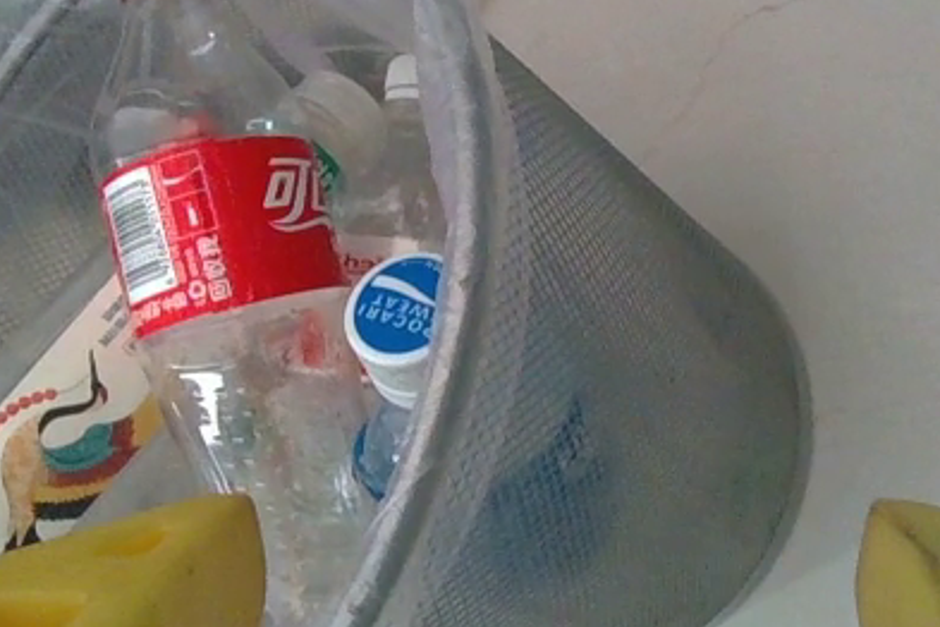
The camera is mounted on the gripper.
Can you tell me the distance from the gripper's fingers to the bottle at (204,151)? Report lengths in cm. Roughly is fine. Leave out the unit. 19
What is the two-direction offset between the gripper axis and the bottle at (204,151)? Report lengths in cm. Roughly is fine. left 9, then down 3
